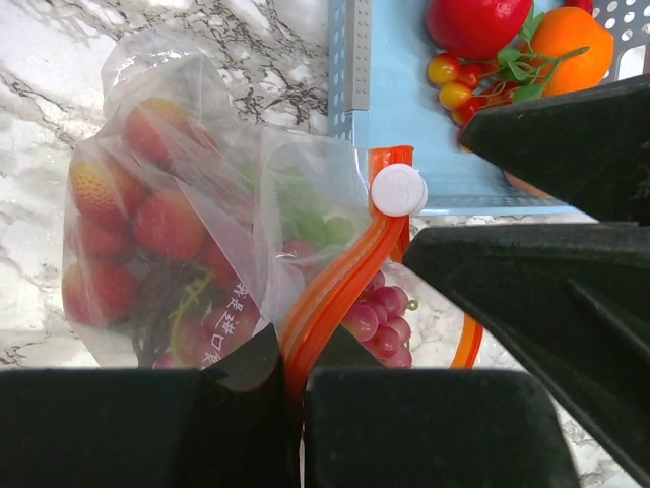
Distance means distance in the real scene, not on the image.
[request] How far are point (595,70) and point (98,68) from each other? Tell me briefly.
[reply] Roughly 377 mm in a straight line.
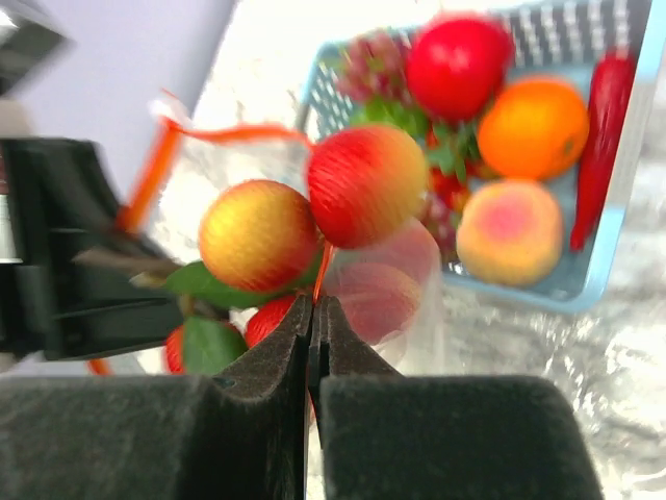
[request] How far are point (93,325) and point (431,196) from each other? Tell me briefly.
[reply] Roughly 278 mm in a straight line.
